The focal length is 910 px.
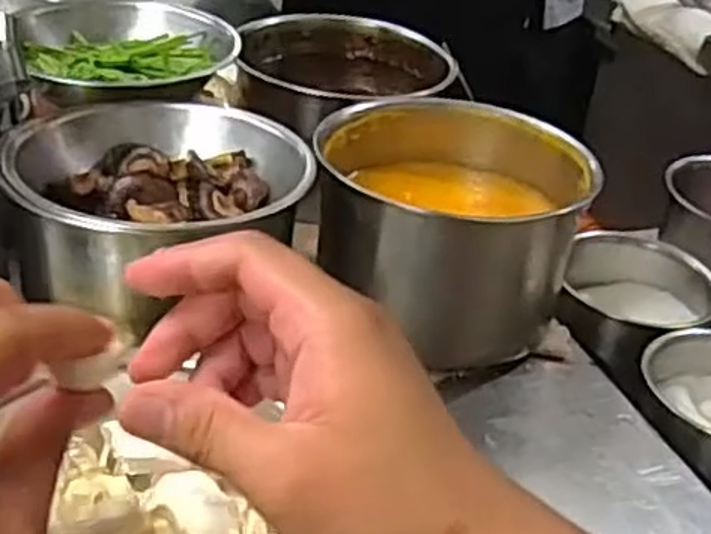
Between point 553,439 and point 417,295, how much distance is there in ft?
0.376

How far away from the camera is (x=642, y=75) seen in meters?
1.601

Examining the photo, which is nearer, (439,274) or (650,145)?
(439,274)

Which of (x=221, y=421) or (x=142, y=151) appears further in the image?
(x=142, y=151)

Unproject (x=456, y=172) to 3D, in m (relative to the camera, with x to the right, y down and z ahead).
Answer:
(0.067, -0.063, 0.611)

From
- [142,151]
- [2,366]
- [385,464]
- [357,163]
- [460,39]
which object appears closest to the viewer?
[2,366]

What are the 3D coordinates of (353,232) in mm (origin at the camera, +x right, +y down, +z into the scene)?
(-1, -20, 538)

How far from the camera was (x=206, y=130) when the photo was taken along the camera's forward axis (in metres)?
0.552

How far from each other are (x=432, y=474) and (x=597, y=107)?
1.539m

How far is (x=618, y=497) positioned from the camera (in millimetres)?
484

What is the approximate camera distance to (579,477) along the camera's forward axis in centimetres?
49.3

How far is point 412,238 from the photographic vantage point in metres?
0.538

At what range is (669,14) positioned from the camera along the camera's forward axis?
1.496 metres

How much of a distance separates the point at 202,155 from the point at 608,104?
1.289 m

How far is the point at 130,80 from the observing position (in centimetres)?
61.1

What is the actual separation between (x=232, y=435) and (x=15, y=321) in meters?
0.077

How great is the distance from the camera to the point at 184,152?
55.3 cm

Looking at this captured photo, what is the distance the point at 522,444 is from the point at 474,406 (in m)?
0.037

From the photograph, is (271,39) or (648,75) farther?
(648,75)

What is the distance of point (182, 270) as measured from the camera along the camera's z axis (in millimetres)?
332

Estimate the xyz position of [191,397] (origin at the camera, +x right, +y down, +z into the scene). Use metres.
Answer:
(-0.055, 0.044, 0.302)

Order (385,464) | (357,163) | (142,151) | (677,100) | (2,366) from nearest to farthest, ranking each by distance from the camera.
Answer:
(2,366) < (385,464) < (142,151) < (357,163) < (677,100)

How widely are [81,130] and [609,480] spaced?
1.195 feet
